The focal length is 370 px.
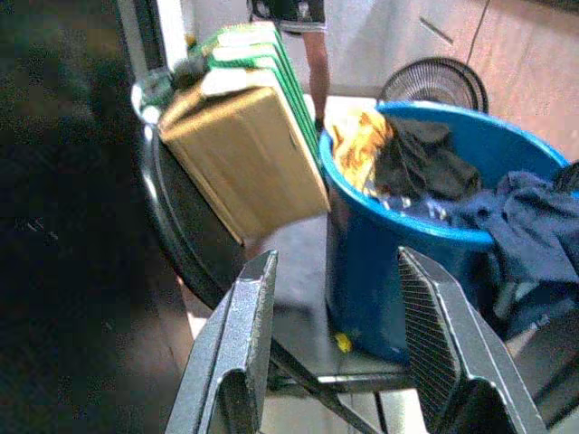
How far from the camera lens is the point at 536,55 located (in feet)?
2.798

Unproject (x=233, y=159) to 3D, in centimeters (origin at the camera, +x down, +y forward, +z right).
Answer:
(-5.4, 35.3, -5.9)

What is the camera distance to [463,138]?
56.7 cm

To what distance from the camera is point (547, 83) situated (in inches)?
32.18

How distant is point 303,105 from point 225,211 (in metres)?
0.170

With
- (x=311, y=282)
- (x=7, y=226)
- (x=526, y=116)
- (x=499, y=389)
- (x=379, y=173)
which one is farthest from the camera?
(x=526, y=116)

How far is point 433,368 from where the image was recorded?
7.8 centimetres

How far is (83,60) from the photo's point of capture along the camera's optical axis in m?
0.325

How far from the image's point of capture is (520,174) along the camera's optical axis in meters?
0.474

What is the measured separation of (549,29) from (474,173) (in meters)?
0.535

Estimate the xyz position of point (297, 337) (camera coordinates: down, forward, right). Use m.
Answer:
(0.192, 0.575, 0.003)

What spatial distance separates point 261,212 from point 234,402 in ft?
1.103

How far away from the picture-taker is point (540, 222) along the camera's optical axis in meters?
0.342

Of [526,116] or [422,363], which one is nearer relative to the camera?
[422,363]

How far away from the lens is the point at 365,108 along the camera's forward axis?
1.754 ft

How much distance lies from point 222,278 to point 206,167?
0.116 meters

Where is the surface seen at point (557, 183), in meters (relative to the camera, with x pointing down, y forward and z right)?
(-0.036, 0.403, 0.289)

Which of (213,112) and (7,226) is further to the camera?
(213,112)

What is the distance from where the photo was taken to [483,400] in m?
0.067

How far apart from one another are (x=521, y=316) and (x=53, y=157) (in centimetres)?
44.5

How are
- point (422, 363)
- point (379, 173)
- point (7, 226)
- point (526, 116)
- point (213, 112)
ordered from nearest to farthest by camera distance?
point (422, 363) → point (7, 226) → point (213, 112) → point (379, 173) → point (526, 116)

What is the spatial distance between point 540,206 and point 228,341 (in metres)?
0.381

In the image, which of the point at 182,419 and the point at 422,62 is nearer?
the point at 182,419
